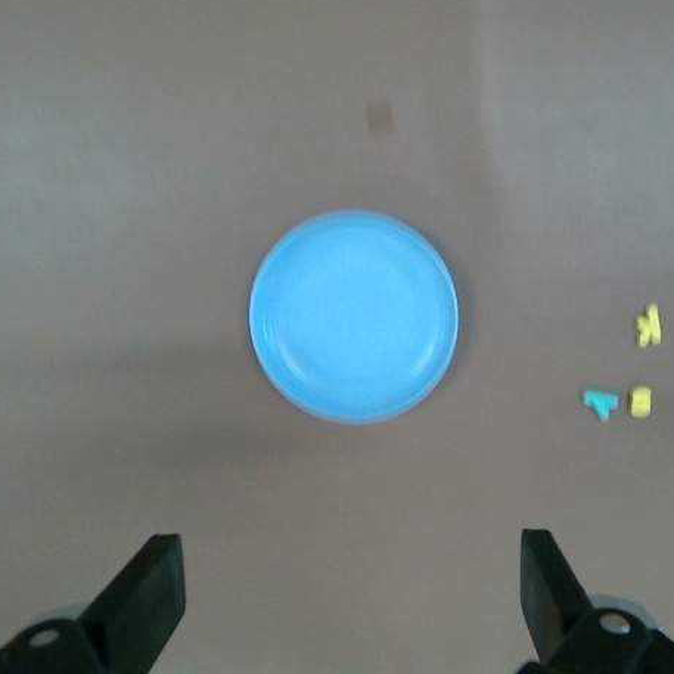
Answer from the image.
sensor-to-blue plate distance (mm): 558
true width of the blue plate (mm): 199
